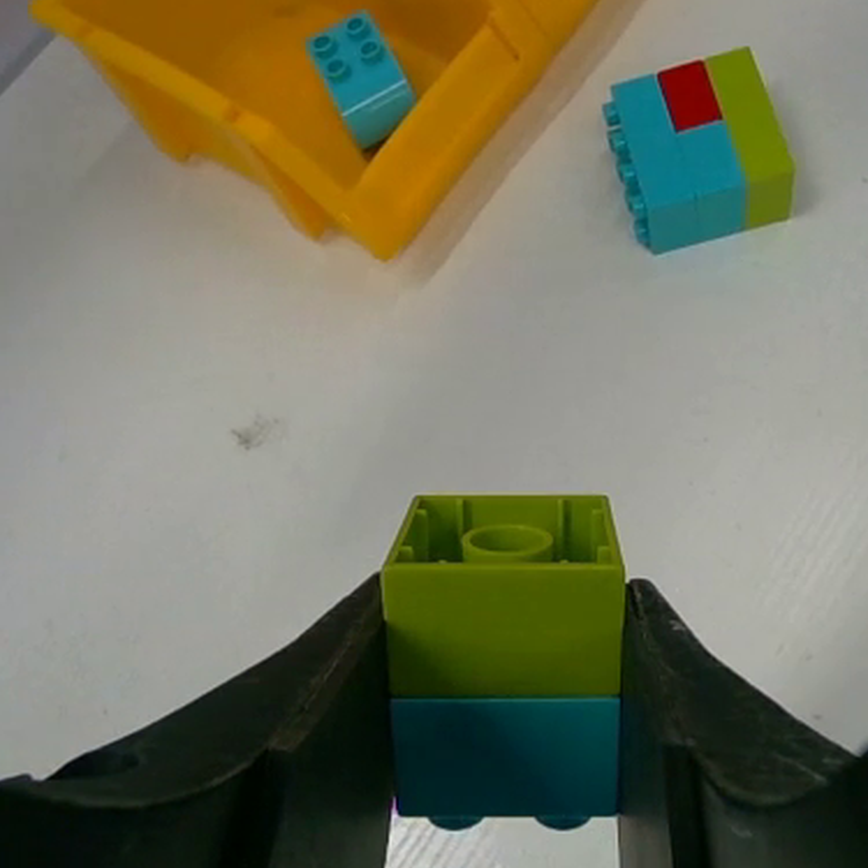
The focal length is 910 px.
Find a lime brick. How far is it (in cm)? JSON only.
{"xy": [739, 86], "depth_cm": 35.3}
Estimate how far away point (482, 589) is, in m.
0.118
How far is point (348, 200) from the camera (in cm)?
34.9
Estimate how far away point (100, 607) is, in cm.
36.3
